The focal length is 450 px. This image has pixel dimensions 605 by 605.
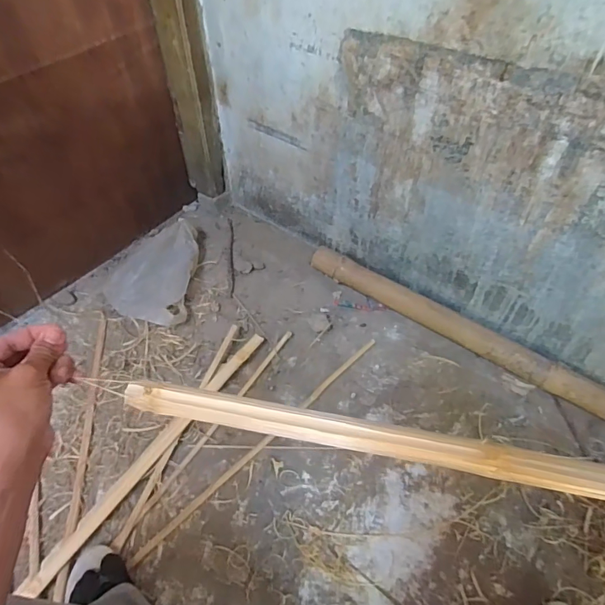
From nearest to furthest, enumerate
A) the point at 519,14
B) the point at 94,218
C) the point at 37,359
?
1. the point at 37,359
2. the point at 519,14
3. the point at 94,218

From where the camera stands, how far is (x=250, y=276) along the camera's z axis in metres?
1.19

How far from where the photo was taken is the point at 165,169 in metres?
1.24

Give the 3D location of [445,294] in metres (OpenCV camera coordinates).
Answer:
(0.344, -0.018, 1.075)

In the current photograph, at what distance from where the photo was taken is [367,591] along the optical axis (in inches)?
28.90

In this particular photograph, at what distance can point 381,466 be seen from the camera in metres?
0.87

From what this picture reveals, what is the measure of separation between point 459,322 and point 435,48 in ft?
1.83

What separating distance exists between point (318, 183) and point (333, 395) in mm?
516

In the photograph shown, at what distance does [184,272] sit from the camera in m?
1.09

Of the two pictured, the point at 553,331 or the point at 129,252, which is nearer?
the point at 553,331

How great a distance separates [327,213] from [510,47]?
1.833ft

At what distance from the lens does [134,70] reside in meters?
1.04

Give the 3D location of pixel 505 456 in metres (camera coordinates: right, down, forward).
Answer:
(0.157, 0.119, 0.348)

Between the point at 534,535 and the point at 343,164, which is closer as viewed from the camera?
the point at 534,535

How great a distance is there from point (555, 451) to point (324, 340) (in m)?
0.52

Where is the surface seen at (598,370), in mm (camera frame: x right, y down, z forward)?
(610, 140, 925)

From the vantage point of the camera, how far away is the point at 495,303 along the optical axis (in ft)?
3.28

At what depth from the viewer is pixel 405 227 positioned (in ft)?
3.39

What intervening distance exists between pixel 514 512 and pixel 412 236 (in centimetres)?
58.9

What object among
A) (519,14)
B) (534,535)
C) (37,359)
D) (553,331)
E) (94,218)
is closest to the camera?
(37,359)

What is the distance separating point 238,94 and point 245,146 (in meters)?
0.14

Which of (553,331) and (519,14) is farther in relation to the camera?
(553,331)

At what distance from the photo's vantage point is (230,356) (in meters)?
1.02
